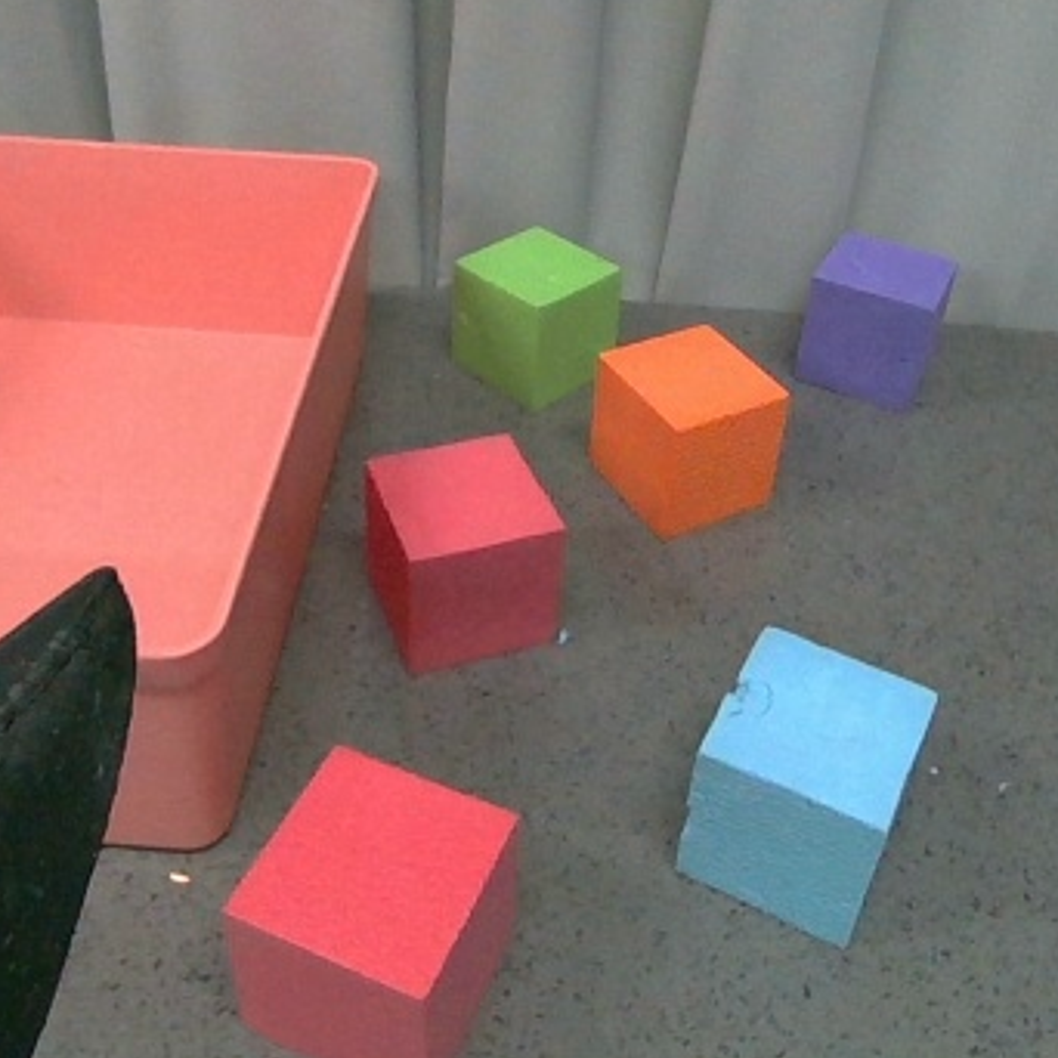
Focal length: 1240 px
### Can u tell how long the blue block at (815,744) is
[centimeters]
8.1

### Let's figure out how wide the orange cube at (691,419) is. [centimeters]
9.5

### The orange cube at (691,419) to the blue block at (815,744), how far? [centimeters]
16.9

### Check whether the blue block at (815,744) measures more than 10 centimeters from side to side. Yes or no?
no

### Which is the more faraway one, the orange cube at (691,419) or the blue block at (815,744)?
orange cube

